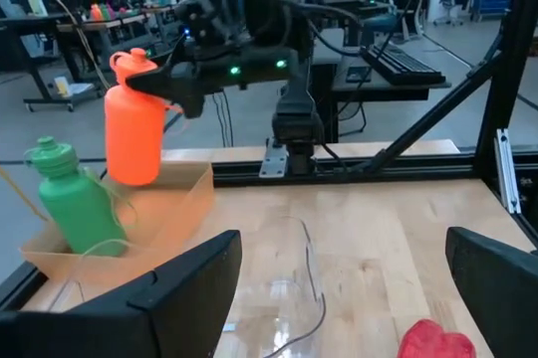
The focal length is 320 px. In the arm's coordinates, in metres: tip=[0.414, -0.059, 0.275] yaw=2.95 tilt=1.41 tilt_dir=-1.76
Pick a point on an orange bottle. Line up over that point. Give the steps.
Orange bottle: pixel (135, 123)
Going straight down, the gripper lands: below the picture
Offset right in the picture ≈ -0.239 m
Offset up in the picture ≈ 0.308 m
Picture right, in the arm's axes = (cos(yaw), sin(yaw)) = (cos(2.95), sin(2.95)) = (-0.982, 0.190)
Picture up, in the arm's axes = (-sin(yaw), cos(yaw)) = (-0.190, -0.982)
Move = offset right × picture right + offset up × picture up = -0.239 × (-0.982, 0.190) + 0.308 × (-0.190, -0.982) = (0.176, -0.348) m
Goal = tip + move = (0.414, -0.059) + (0.176, -0.348) = (0.590, -0.407) m
Length of the move = √(0.176² + (-0.348)²) = 0.390 m
Already lined up (within 0.02 m)? 0.390 ≥ 0.02, so no
